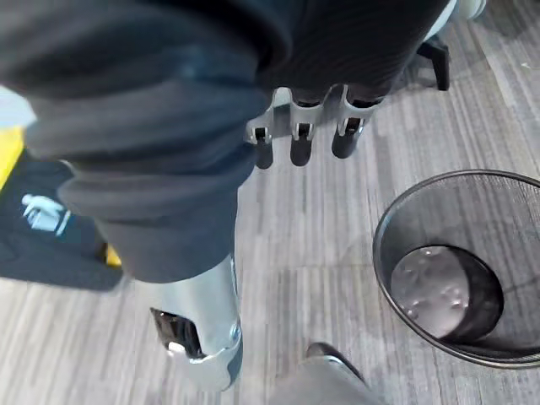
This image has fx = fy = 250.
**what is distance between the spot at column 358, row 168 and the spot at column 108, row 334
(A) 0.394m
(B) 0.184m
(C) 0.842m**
(C)

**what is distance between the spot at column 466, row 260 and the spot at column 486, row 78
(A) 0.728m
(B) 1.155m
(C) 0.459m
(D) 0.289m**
(C)

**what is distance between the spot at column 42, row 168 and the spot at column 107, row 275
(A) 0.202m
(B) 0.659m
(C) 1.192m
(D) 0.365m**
(D)

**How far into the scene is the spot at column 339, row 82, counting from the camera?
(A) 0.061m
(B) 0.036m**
(A)

